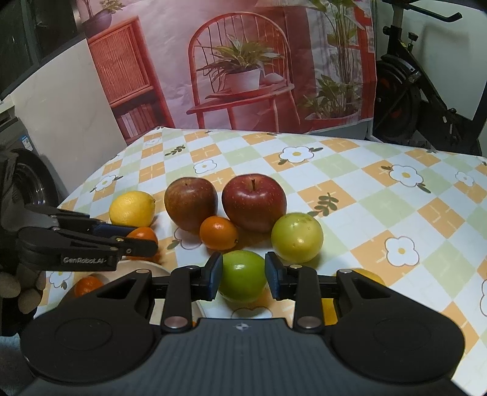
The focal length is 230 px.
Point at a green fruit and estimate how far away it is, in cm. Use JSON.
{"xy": [243, 275], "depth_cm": 13.9}
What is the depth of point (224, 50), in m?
0.719
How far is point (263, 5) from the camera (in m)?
0.630
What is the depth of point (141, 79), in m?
0.686
